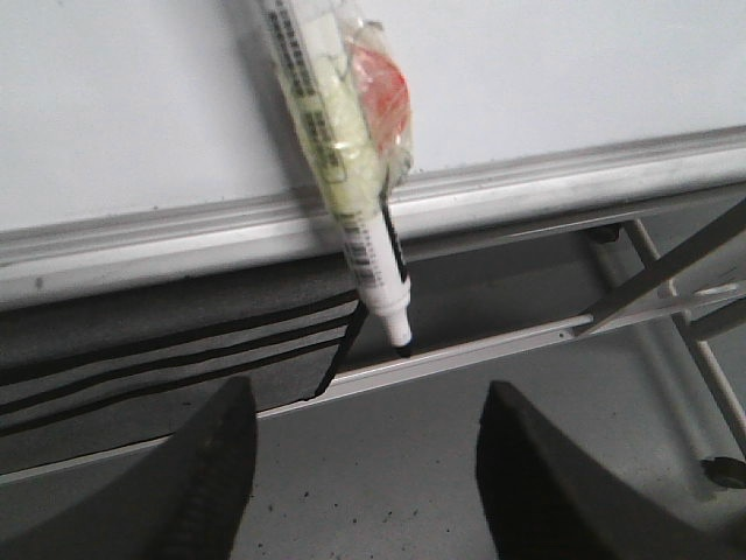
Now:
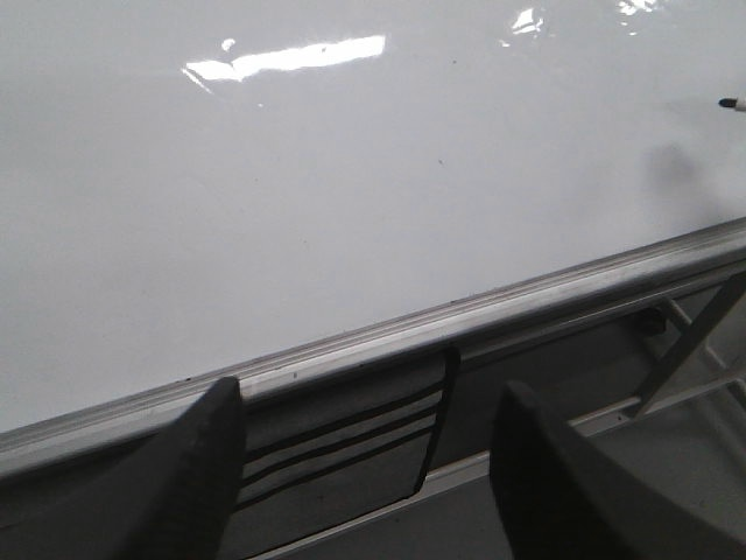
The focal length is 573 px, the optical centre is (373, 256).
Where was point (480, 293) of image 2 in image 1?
[433, 173]
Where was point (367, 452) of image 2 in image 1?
[248, 362]
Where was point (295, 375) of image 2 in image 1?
[46, 280]
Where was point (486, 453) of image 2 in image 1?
[406, 359]
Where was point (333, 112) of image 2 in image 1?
out of view
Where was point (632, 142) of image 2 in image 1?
out of view
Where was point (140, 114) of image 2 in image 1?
out of view
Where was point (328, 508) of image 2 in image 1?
hidden
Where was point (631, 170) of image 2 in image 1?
out of view
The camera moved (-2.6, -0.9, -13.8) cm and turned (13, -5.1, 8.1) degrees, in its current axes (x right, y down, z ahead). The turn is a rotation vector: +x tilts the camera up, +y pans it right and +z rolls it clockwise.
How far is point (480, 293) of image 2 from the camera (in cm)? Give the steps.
Same point in image 1: (433, 173)
Lens distortion: small
With the camera's turn undone = (433, 173) rotated by (-13, 5.1, -8.1) degrees = (481, 292)
Shift in x = 481 - 480 = 1 px, too small to triangulate
Estimated depth ≈ 30.8 cm
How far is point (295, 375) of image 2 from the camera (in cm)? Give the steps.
Same point in image 1: (46, 280)
Lens distortion: small
With the camera's turn undone = (46, 280) rotated by (-13, 5.1, -8.1) degrees = (114, 452)
Shift in x = 114 - 295 = -181 px
Pixels from centre = 114 - 373 = -259 px
Depth = (focal length * move right - pixels from centre * move ahead) / shift = (573 * (-2.6) - (-259) * (-13.8)) / (-181) = (-1489.8 - 3574.2) / (-181) = -5064 / (-181) = 28.0 cm
